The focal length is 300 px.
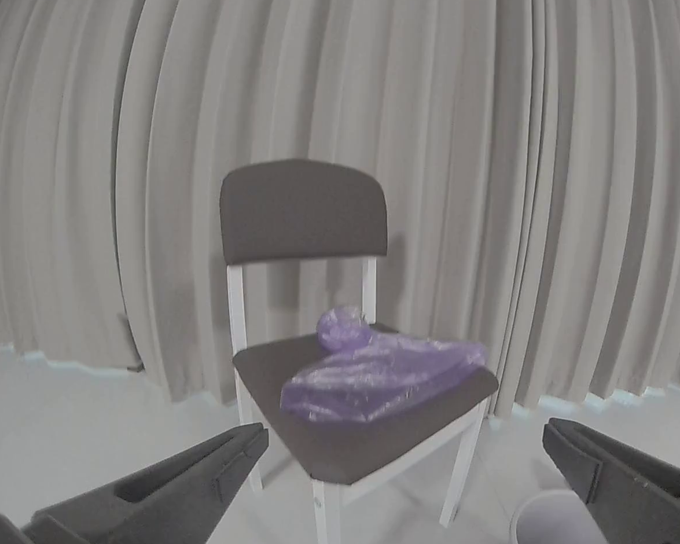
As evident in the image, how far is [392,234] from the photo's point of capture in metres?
0.93

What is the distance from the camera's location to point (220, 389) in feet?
3.37

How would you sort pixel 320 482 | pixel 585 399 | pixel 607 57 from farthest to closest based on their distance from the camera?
pixel 585 399 > pixel 607 57 > pixel 320 482

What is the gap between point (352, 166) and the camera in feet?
2.89

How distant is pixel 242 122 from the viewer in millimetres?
903

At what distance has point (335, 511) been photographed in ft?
1.01

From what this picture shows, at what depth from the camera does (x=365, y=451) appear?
31.1cm

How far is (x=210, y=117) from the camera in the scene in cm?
87.1

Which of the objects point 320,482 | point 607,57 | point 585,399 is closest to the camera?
point 320,482

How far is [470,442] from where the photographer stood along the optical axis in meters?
0.51

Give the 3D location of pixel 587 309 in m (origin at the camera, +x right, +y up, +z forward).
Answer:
(0.937, -0.142, 0.899)

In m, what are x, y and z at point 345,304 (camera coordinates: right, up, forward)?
(0.015, -0.103, 0.969)

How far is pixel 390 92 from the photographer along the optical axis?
2.908 feet

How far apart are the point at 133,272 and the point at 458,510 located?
1.25 m

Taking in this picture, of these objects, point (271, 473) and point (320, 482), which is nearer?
point (320, 482)

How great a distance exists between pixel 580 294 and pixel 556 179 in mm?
449

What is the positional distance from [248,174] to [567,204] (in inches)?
38.35

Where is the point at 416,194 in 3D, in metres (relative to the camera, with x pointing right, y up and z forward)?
(0.219, 0.231, 0.847)

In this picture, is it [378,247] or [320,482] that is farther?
[378,247]

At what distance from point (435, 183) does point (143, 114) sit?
997 millimetres

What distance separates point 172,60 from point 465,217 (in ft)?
3.60

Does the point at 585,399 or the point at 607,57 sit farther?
the point at 585,399

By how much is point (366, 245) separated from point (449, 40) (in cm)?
76.3
